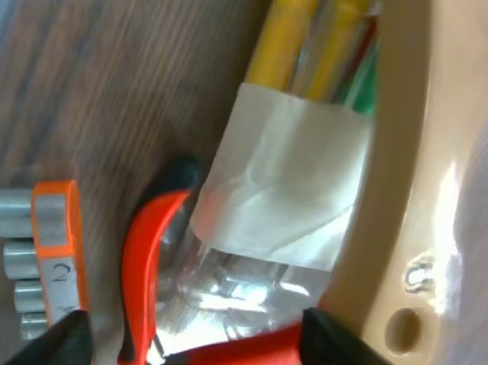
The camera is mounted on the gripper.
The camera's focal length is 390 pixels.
Operator: For alignment with the pliers @ x=248, y=357, is a left correction of the hand required?
Robot: No
Operator: Would you say the end effector should go up or down, in its camera view, to point directly at the pliers @ x=248, y=357?
Robot: Down
Operator: How far in front of the end effector tip, along its axis, is the pliers @ x=248, y=357?
Robot: Around 1.2 cm
